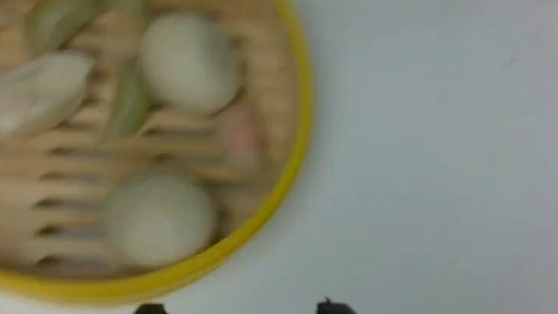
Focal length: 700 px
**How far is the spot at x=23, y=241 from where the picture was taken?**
About 12.0 in

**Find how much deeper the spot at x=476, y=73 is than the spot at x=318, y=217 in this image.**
About 2.1 in

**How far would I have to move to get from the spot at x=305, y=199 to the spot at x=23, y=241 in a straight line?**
About 5.3 in

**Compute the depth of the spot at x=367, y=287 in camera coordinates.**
About 13.5 in

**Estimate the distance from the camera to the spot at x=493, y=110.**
About 15.5 in

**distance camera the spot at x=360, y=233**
About 13.8 in

